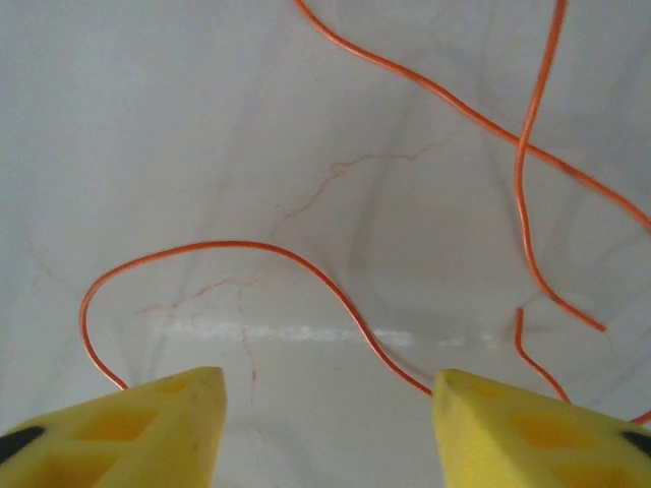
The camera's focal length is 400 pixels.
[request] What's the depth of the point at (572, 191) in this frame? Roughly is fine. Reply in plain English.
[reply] I'd estimate 11 cm.
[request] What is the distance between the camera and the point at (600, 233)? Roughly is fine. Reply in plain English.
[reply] The camera is 11 cm from the point at (600, 233).
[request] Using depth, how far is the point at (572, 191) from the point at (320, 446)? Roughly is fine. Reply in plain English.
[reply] Approximately 12 cm.
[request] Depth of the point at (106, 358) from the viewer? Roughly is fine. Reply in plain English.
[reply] 14 cm, roughly.
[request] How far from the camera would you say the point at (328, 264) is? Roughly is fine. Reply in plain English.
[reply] Close to 12 cm.
